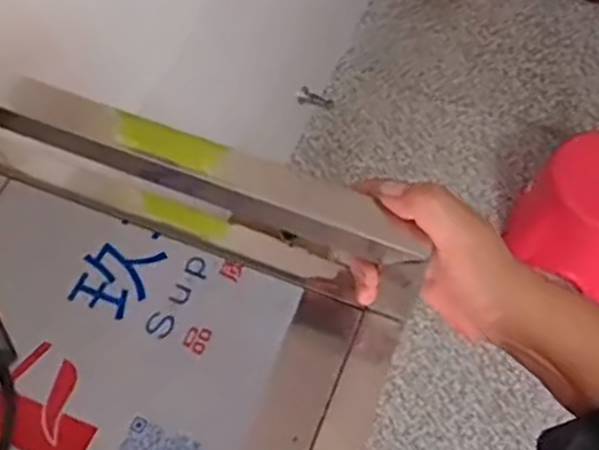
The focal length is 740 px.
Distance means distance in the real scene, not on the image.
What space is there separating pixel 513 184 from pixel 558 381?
1.325 metres

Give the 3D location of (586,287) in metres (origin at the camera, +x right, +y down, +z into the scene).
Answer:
(0.576, 0.125, 1.500)

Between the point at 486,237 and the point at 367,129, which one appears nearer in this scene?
the point at 486,237

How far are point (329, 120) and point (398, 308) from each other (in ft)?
4.276

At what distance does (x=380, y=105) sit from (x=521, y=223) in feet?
1.636

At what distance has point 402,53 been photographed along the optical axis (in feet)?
6.153

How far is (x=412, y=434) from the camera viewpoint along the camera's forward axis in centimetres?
139.7

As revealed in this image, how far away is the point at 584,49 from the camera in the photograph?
1.869 m

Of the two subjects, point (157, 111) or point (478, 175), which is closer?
point (157, 111)

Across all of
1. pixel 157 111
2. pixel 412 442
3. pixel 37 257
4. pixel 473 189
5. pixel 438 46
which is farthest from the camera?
pixel 438 46

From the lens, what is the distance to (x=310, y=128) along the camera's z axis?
1.719 m

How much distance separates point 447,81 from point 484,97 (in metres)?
0.096

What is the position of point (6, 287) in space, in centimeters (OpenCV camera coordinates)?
(-26.4, 5.6, 66.7)

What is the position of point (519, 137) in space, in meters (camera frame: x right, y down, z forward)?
(0.515, -0.204, 1.741)

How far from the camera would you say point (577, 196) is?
1347 mm

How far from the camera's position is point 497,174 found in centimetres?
170.5

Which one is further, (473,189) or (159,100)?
(473,189)

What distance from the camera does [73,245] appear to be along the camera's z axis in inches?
27.53

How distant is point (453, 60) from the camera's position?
1858 millimetres

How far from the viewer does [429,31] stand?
1.914m

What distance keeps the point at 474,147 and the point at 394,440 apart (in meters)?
0.720

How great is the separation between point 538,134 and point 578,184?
0.416 meters

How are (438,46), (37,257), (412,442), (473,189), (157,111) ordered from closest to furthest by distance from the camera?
(37,257) → (157,111) → (412,442) → (473,189) → (438,46)
